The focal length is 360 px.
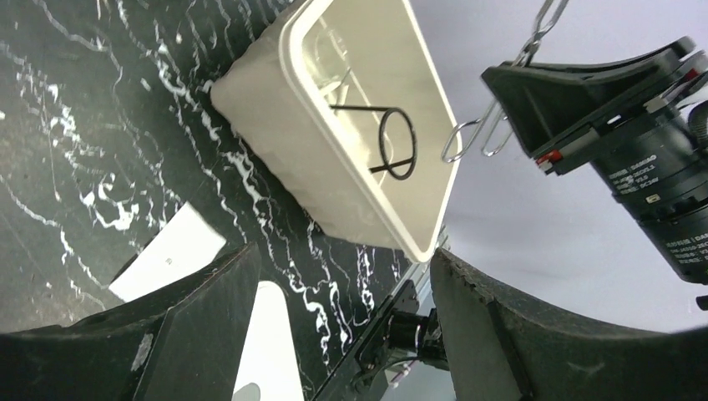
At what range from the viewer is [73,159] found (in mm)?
266

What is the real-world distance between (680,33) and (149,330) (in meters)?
0.68

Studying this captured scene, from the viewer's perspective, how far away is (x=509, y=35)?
1.886 feet

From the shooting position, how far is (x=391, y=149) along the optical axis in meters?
0.55

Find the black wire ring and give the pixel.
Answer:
[396, 142]

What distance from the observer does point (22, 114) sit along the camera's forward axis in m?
0.24

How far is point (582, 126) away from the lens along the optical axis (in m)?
0.24

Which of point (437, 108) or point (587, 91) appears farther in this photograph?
point (437, 108)

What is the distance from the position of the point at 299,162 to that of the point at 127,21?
0.613ft

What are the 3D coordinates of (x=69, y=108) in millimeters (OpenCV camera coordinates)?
(-207, -71, 265)

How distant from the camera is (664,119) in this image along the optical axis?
20.1cm

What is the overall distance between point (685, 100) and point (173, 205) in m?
0.38

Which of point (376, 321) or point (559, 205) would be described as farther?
point (559, 205)

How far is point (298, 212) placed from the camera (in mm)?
456

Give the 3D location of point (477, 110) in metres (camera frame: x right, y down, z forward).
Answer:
(0.238, -0.170, 0.656)

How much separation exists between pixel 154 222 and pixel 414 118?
0.35 metres

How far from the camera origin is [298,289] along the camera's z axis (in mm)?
453

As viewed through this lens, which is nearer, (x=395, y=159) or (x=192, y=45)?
(x=192, y=45)
